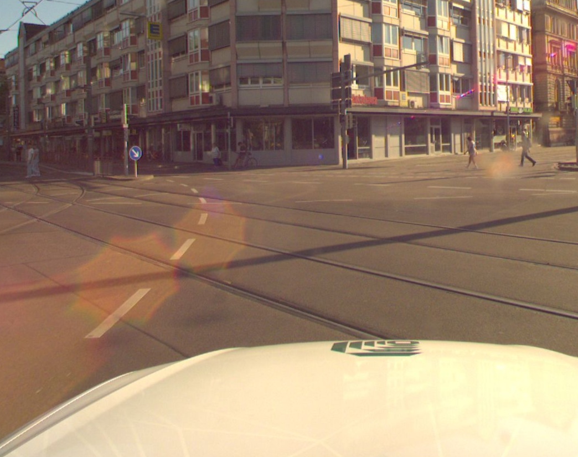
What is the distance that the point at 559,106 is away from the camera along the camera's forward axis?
55887 mm

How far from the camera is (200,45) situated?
37.7 metres

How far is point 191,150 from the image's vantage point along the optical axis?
41242mm

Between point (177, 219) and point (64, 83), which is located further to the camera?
point (64, 83)

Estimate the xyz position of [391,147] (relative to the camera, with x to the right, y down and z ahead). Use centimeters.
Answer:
(754, -575, 3811)

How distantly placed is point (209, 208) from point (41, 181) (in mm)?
17024

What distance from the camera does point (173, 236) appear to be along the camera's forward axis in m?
9.90

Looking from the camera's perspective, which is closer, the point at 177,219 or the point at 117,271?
the point at 117,271

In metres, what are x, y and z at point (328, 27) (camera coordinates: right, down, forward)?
(2.52, -12.63, 32.93)

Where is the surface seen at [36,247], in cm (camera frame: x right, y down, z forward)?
(-390, 22, 935)

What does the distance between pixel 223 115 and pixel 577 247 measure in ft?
98.0

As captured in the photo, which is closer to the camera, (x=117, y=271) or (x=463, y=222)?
(x=117, y=271)

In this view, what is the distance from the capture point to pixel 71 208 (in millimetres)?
14913

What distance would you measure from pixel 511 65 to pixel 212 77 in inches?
1167

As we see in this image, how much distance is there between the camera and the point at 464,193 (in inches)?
540

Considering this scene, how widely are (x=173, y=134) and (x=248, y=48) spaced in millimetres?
12342

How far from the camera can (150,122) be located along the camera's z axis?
4395 centimetres

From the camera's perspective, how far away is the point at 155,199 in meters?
16.4

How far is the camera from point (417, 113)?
38.3 m

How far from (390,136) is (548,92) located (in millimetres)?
28544

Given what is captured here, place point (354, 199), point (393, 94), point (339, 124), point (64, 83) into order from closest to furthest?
point (354, 199) < point (339, 124) < point (393, 94) < point (64, 83)

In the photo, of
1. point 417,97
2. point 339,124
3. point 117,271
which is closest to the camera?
point 117,271

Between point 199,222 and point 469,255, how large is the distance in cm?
593
